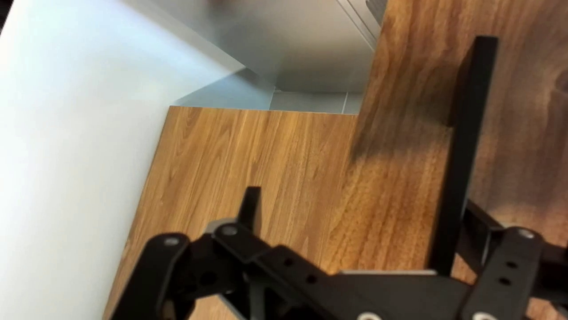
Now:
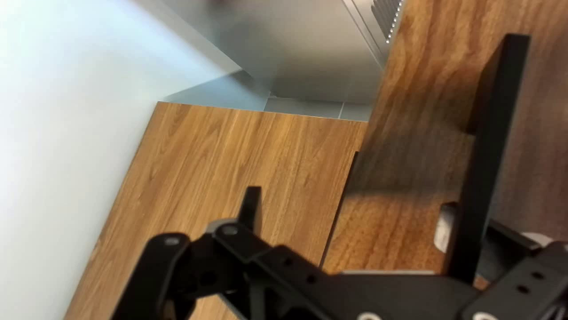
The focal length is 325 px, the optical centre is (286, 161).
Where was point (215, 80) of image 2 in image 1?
[221, 80]
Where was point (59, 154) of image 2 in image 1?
[85, 164]
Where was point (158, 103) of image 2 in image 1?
[170, 107]
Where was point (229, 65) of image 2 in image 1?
[232, 64]
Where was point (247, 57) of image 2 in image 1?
[249, 55]
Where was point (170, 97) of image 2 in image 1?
[181, 100]
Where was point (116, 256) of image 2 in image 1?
hidden
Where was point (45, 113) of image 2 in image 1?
[69, 126]
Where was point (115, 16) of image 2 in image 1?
[122, 29]
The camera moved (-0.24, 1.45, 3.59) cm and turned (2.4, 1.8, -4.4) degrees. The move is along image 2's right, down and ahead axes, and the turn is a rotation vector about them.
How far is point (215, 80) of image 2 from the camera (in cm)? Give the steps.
Match in image 1: (221, 80)
Lens distortion: small
Corrected for the turn = (221, 80) rotated by (-2.4, -1.8, 4.4) degrees = (217, 89)
Parallax in y = 89 - 80 = 9 px, too small to triangulate
Estimated depth: about 89.6 cm
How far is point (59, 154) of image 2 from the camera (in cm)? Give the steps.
Match in image 1: (85, 164)
Lens distortion: small
Corrected for the turn = (85, 164) rotated by (-2.4, -1.8, 4.4) degrees = (70, 162)
Parallax in x = 70 - 59 = 11 px
Pixels from centre = 70 - 286 = -216 px
Depth = (focal length * move right - pixels from centre * move ahead) / parallax = (325 * (-0.24) - (-216) * 3.59) / 11 = (-78 - (-775.44)) / 11 = 697.44 / 11 = 63.4 cm
